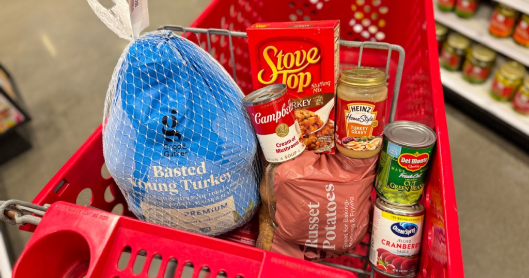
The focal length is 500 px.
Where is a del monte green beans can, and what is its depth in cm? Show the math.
Position in the image: (404, 162)
Opposite edges: (395, 204), (413, 122)
Size in pixels = √((413 − 395)² + (204 − 122)²) = 84 px
Real size ≈ 11.4 cm
Depth = focal length × real size ÷ size in pixels = 500 × 11.4 ÷ 84 = 67.9 cm
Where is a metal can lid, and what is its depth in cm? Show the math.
Position in the image: (410, 134)
Opposite edges: (384, 129), (436, 138)
Size in pixels = √((436 − 384)² + (138 − 129)²) = 53 px
Real size ≈ 7.3 cm
Depth = focal length × real size ÷ size in pixels = 500 × 7.3 ÷ 53 = 68.9 cm
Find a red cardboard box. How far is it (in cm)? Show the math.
Position in the image: (301, 72)
Opposite edges: (281, 22), (333, 152)
Size in pixels = √((333 − 281)² + (152 − 22)²) = 140 px
Real size ≈ 20.7 cm
Depth = focal length × real size ÷ size in pixels = 500 × 20.7 ÷ 140 = 73.9 cm
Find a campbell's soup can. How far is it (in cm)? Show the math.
Position in the image: (275, 123)
Opposite edges: (262, 88), (288, 159)
Size in pixels = √((288 − 262)² + (159 − 88)²) = 76 px
Real size ≈ 10.5 cm
Depth = focal length × real size ÷ size in pixels = 500 × 10.5 ÷ 76 = 69.1 cm
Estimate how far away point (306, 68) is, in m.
0.726
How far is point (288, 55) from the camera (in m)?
0.726
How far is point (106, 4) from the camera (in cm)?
66.7
